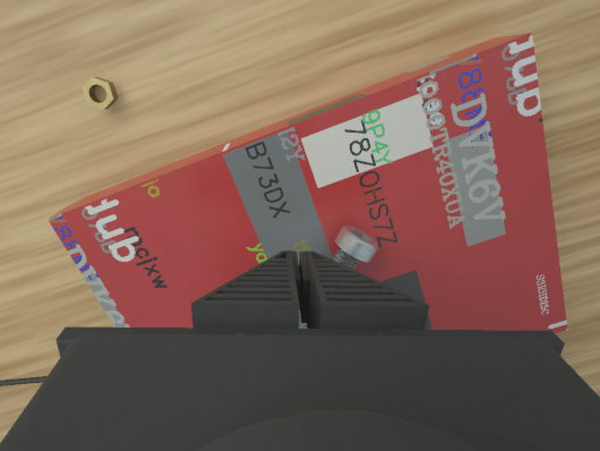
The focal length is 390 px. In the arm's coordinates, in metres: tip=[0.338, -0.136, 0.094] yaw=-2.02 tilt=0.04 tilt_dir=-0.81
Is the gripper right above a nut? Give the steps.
Nut: at (92, 96)
Spot straight below the gripper: (291, 231)
Error right in the picture ≈ -0.096 m
Error up in the picture ≈ 0.058 m
Picture right, in the arm's axes = (cos(yaw), sin(yaw)) = (cos(-2.02), sin(-2.02)) = (-0.434, -0.901)
Picture up, in the arm's axes = (-sin(yaw), cos(yaw)) = (0.901, -0.434)
Move = error right * picture right + error up * picture up = -0.096 * (-0.434, -0.901) + 0.058 * (0.901, -0.434) = (0.094, 0.061) m
Target = tip + move = (0.338, -0.136) + (0.094, 0.061) = (0.432, -0.075) m
Length of the move = sqrt(0.094^2 + 0.061^2) = 0.112 m
Lined up (within 0.02 m)? 0.112 >= 0.02, so no
